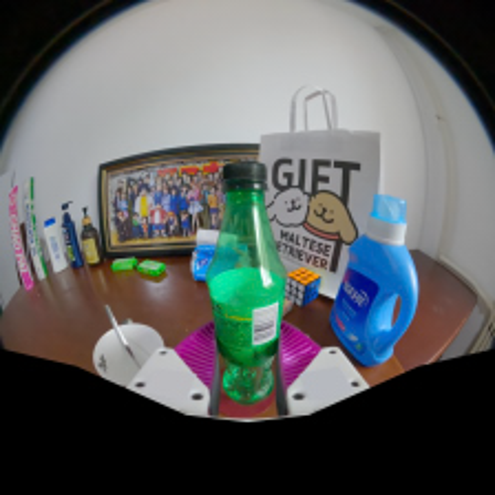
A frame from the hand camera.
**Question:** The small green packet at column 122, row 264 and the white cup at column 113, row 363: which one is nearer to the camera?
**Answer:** The white cup is nearer the lens.

